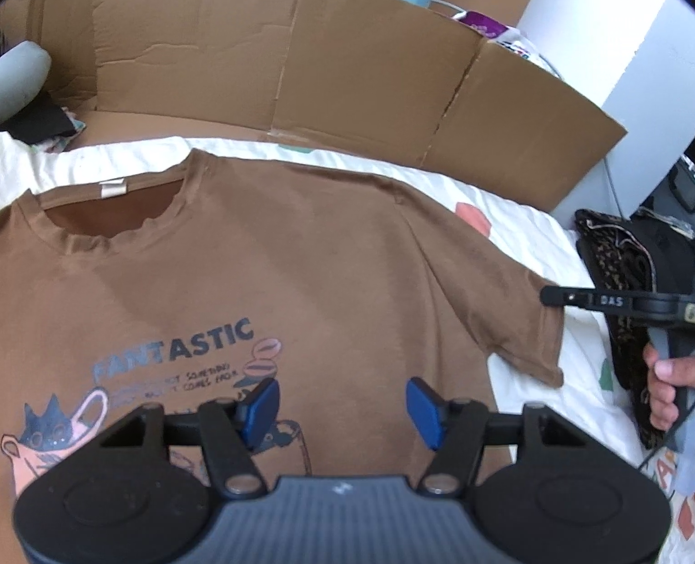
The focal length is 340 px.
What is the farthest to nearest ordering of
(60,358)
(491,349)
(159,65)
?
(159,65) → (491,349) → (60,358)

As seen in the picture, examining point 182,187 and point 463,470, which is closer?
point 463,470

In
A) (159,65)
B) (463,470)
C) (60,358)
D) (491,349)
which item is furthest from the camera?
(159,65)

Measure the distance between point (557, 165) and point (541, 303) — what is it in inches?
8.39

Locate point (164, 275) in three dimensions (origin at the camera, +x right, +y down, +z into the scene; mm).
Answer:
(-127, -6, 213)

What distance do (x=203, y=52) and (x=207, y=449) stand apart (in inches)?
16.78

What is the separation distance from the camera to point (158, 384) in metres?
0.170

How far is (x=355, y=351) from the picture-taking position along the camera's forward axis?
0.722ft

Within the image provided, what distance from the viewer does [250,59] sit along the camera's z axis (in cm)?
32.3

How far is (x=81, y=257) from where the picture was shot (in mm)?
197

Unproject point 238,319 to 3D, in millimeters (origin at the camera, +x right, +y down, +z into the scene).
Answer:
(-70, 23, 210)

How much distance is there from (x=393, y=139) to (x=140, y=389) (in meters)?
0.374

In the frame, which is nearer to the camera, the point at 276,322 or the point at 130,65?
the point at 276,322

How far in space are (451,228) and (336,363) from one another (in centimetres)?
18.9

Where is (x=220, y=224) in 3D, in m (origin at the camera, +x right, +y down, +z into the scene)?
(-0.099, -0.046, 0.252)

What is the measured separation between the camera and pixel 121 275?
203mm

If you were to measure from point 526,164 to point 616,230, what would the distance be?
0.481 ft

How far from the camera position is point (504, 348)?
0.846 feet

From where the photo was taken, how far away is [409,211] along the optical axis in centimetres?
32.8

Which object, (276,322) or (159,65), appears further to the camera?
(159,65)

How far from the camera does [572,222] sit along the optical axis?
1.449 ft

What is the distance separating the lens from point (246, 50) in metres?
0.315

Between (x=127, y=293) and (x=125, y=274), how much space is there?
0.058ft
